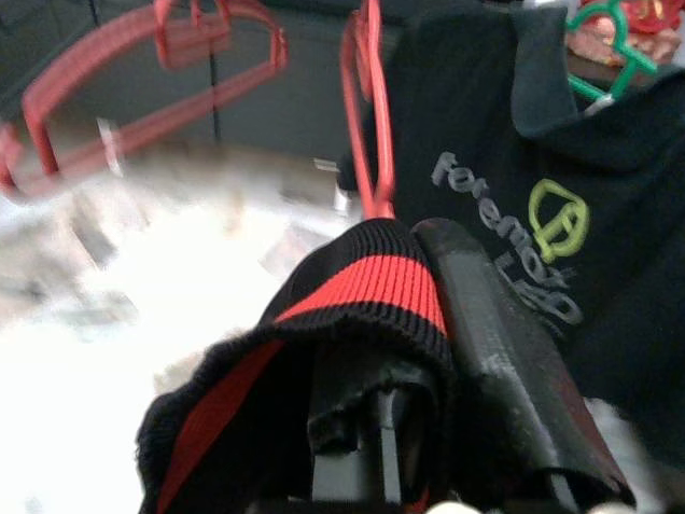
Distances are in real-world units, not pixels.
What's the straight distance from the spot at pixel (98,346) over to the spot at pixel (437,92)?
They're about 0.912 m apart.

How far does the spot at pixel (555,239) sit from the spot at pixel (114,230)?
They're about 1.192 m apart.

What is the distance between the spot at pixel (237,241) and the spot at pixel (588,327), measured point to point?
approx 1.015 m

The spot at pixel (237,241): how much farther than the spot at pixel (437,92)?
That's about 0.856 m.

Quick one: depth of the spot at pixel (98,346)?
It's 0.963 m away.

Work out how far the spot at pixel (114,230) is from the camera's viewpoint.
It's 1.232 m away.

